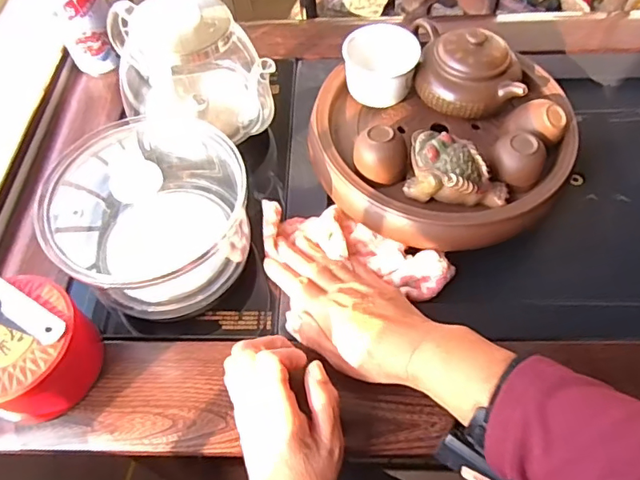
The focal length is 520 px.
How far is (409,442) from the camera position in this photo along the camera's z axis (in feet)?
1.34

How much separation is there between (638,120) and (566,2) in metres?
0.35

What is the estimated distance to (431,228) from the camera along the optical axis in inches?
17.88

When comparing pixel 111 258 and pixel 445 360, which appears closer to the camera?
pixel 445 360

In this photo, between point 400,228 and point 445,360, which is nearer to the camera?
point 445,360

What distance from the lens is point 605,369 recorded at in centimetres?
41.5

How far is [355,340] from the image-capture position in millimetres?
396

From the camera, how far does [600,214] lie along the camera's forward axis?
0.54 meters

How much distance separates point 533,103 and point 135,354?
41.9 cm

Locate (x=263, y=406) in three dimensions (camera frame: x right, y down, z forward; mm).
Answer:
(-40, 118, 371)

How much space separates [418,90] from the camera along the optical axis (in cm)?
51.1

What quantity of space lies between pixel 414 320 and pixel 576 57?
17.12 inches

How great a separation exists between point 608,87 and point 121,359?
1.993 feet

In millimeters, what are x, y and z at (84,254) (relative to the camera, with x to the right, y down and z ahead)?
(-224, 13, 497)

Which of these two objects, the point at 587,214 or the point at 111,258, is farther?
the point at 587,214

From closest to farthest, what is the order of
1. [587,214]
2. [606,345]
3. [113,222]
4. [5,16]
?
[606,345]
[113,222]
[587,214]
[5,16]

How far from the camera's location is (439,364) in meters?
0.36

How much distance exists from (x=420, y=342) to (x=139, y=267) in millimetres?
265

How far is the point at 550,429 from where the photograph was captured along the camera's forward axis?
0.984ft

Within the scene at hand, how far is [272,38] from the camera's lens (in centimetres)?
66.2

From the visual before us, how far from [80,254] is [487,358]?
0.38m

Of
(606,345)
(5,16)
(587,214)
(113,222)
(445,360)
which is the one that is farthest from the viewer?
(5,16)

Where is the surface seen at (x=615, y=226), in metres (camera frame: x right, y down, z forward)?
(0.300, -0.013, 0.530)
